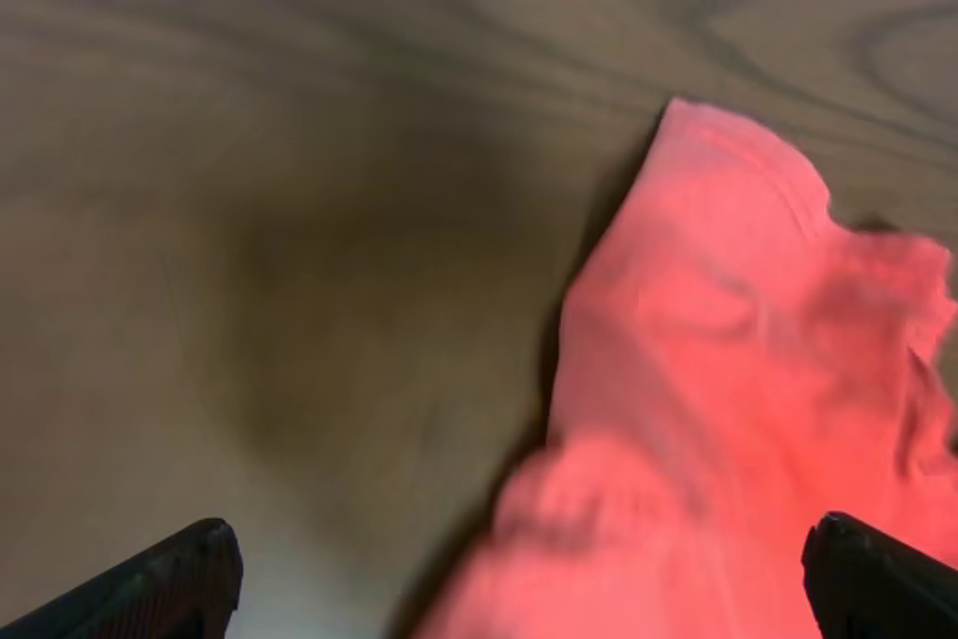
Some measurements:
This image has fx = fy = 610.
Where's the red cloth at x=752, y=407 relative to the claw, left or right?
Right.
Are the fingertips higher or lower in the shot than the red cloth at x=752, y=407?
Lower.
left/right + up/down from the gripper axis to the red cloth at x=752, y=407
Right 0.091 m, down 0.058 m.
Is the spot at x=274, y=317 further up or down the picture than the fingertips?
Up.
